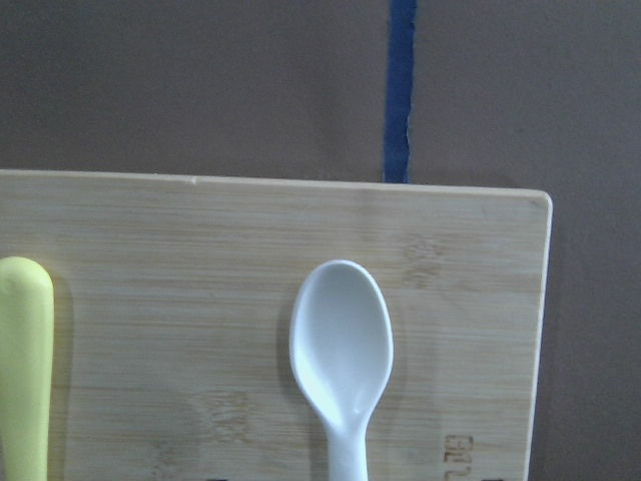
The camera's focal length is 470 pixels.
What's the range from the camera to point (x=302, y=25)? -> 16.0 cm
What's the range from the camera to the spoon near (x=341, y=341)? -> 15.4 cm
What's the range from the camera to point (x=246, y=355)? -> 16.1 cm
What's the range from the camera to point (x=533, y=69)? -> 16.3 cm
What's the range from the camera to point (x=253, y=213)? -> 15.7 cm
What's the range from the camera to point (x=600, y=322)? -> 17.1 cm
